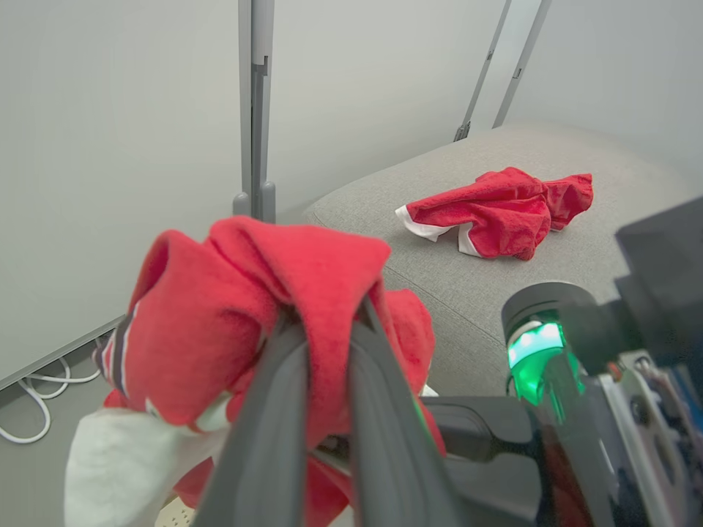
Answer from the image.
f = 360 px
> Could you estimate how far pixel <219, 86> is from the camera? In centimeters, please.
57.4 centimeters
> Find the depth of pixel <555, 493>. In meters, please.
0.102 meters
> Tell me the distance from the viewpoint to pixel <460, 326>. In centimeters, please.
42.0 centimeters
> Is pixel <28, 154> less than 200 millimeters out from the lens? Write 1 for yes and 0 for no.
0
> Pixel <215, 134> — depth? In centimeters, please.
61.5 centimeters
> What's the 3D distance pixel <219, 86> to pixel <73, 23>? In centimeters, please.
22.1 centimeters
